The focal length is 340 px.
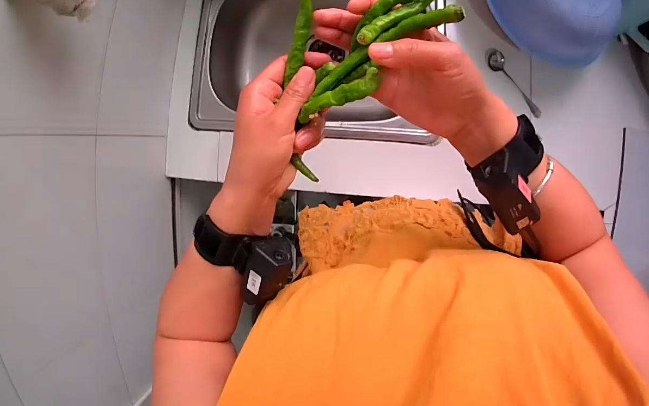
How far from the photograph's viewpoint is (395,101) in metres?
0.258

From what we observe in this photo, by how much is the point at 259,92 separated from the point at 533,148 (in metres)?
0.231

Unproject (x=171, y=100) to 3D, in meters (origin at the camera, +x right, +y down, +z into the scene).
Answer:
(-0.322, -0.206, 0.619)

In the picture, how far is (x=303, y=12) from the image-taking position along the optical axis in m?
0.236

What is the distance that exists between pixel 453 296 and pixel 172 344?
0.868ft

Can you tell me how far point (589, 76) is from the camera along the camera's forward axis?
49.8cm

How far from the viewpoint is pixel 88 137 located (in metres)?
0.424

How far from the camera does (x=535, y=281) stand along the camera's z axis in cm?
20.9

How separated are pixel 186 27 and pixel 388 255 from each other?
0.602 meters

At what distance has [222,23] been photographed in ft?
2.117

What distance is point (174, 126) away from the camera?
0.632m

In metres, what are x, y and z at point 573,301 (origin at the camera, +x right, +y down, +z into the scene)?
(0.180, 0.078, 0.188)

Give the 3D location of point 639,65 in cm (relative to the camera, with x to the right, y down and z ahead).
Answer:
(70.7, -28.4, 44.5)

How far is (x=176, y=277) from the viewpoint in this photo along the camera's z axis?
0.294m

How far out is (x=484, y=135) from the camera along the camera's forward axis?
23.9 cm

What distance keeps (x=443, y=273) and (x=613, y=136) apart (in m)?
0.620

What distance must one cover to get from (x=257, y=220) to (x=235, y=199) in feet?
0.104

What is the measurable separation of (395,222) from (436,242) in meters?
0.061
